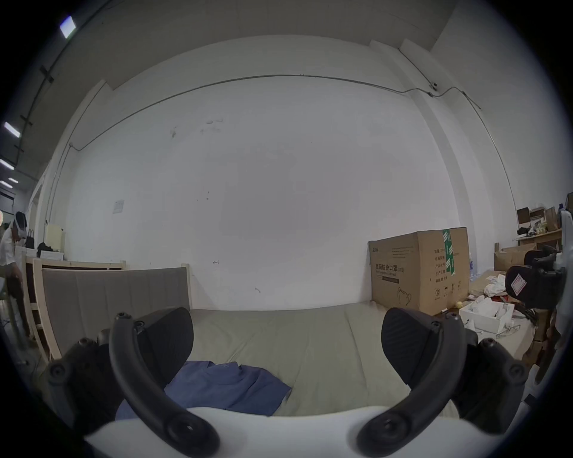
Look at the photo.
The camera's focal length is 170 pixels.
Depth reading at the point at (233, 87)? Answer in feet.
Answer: Approx. 5.3 feet
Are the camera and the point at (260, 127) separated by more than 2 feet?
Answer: Yes
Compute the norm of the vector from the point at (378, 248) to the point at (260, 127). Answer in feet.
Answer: Approx. 5.1 feet
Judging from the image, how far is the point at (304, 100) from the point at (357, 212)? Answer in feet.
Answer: Approx. 4.6 feet
